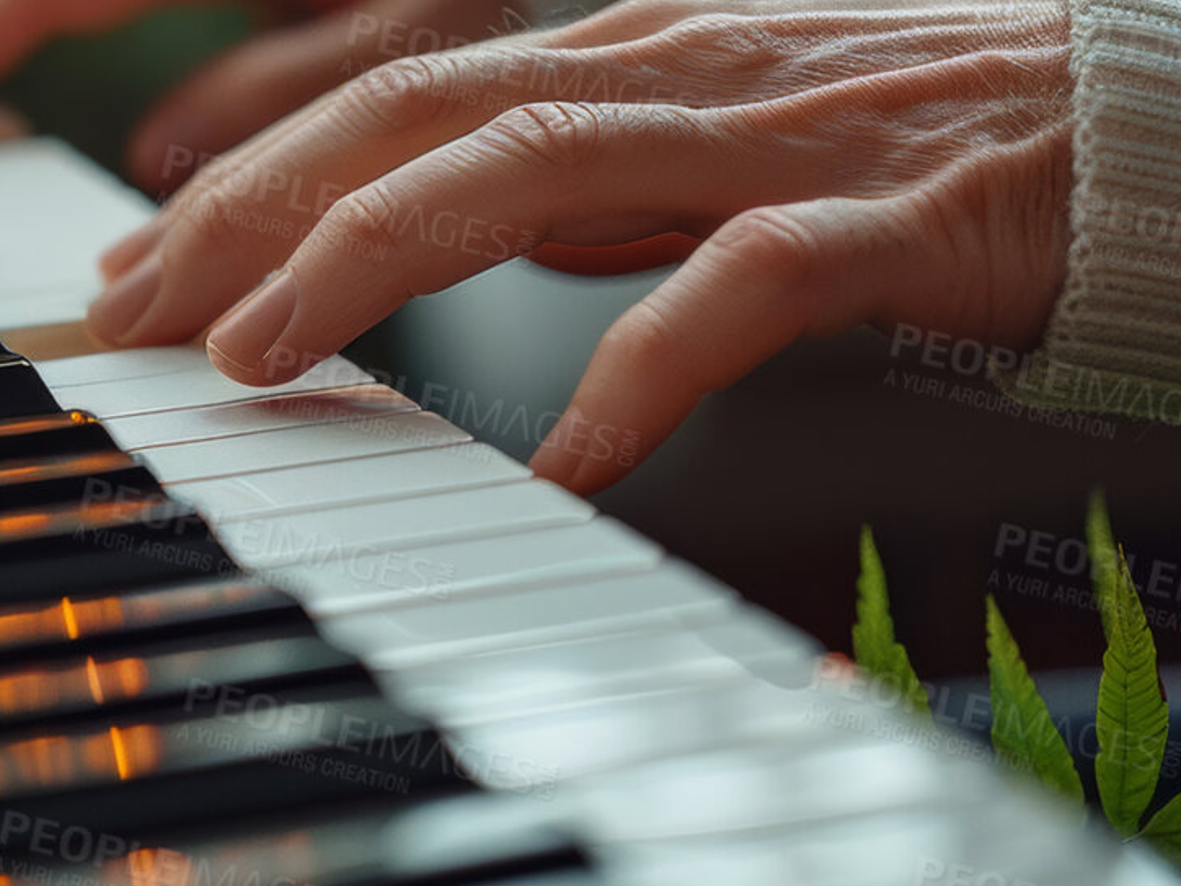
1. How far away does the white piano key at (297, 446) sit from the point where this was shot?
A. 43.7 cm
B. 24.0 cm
A
